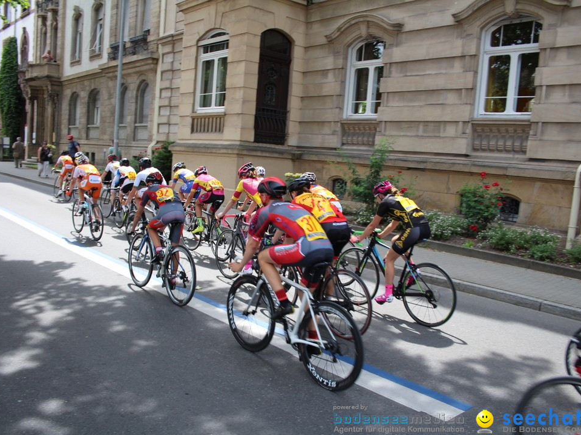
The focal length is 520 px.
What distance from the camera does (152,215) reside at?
1222 centimetres

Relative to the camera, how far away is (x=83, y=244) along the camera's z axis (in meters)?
10.3

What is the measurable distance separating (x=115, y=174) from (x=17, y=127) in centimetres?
3500

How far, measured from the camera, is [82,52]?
32.9 metres

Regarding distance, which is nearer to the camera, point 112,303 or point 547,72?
point 112,303

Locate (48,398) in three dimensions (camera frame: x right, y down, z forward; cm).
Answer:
(-186, 139, 400)

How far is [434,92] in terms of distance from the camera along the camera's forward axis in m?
13.4

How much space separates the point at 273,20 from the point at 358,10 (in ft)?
8.81

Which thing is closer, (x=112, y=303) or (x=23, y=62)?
(x=112, y=303)

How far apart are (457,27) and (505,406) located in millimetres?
11078

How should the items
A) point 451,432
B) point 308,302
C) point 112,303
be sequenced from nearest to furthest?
point 451,432 → point 308,302 → point 112,303

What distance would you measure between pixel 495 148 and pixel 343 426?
10146 millimetres

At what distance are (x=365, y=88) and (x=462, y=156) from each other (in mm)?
4185

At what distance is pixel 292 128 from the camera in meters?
17.3

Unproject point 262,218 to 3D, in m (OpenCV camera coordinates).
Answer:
(-0.26, 0.01, 4.96)

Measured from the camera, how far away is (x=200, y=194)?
10.6m

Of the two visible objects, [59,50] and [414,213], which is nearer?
[414,213]

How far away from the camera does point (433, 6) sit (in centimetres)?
1354

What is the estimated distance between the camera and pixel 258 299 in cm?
514

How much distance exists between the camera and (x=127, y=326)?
5748 millimetres

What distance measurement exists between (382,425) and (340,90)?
13342mm

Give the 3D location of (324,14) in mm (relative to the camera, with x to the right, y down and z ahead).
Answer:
(1063, -6426, 16486)

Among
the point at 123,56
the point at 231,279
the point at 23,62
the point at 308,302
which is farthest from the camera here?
the point at 23,62
